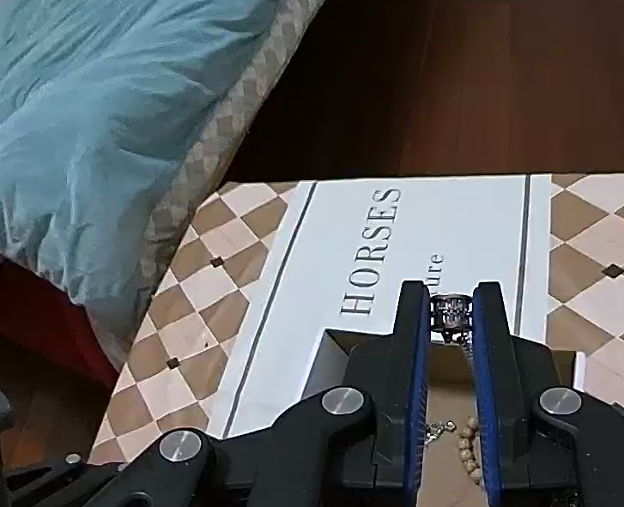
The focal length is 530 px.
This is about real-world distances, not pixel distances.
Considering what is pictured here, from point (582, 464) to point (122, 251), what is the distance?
573 millimetres

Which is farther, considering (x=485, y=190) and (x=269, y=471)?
(x=485, y=190)

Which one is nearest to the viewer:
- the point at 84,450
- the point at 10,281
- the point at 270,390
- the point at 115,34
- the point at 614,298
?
the point at 614,298

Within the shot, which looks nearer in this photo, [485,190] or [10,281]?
[485,190]

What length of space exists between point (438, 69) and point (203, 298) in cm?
108.1

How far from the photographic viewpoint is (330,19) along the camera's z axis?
68.92 inches

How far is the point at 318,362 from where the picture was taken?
36.4cm

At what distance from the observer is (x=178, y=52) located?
680mm

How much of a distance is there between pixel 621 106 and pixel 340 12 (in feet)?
3.611

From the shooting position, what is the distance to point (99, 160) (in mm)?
565

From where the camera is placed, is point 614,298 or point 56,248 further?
point 56,248

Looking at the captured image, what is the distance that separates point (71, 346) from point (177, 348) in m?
0.333

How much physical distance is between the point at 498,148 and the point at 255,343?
0.843 metres

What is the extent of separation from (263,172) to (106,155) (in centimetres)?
80.5

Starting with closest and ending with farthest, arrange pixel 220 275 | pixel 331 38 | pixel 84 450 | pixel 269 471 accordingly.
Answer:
1. pixel 269 471
2. pixel 220 275
3. pixel 84 450
4. pixel 331 38

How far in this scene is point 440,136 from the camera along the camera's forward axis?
1196 millimetres

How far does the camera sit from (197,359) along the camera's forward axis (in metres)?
0.493

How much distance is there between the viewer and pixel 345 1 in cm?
179.9

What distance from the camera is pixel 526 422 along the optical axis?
0.072 metres

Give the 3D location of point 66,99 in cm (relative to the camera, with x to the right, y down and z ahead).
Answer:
(-32.3, -17.5, 60.5)

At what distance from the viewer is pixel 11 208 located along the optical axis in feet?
1.778

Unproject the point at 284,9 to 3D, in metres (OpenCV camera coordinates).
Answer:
(-0.067, -0.440, 0.904)

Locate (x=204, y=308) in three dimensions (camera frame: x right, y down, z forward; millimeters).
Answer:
(-109, 57, 527)
